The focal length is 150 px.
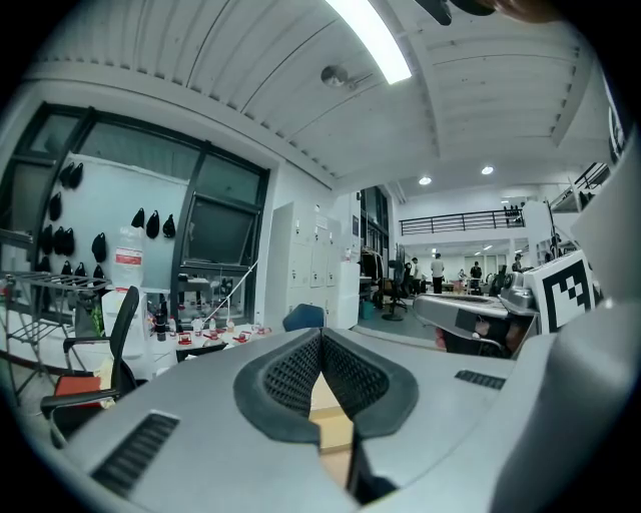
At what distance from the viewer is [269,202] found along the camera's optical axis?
2.145m

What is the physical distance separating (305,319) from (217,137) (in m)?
2.601

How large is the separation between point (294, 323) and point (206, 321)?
1.276 metres

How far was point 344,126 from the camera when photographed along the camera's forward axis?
1796 mm

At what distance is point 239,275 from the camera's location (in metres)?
2.027

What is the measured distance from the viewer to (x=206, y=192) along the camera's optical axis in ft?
5.392

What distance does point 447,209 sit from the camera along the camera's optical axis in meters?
5.774

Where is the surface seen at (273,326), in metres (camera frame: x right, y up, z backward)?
(-0.571, -0.847, -1.673)

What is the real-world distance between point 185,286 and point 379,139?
345.6 cm

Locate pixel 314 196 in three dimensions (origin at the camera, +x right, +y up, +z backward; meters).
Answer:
(-0.128, 1.140, -2.819)

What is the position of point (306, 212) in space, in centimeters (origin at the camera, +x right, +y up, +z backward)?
(-18.1, 53.0, -183.0)

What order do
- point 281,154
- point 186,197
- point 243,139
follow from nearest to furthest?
point 186,197, point 243,139, point 281,154

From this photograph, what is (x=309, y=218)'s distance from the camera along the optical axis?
1.870 metres

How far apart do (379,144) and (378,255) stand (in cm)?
292.7

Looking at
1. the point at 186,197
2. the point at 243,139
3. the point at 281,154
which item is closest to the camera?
the point at 186,197

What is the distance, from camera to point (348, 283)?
2448 mm

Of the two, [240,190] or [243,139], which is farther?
[240,190]

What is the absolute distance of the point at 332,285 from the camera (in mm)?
2185

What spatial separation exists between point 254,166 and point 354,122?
5.611 ft

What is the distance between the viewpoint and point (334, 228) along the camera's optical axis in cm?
228.1

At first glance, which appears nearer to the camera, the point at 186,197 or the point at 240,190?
the point at 186,197

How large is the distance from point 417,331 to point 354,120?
3404 millimetres
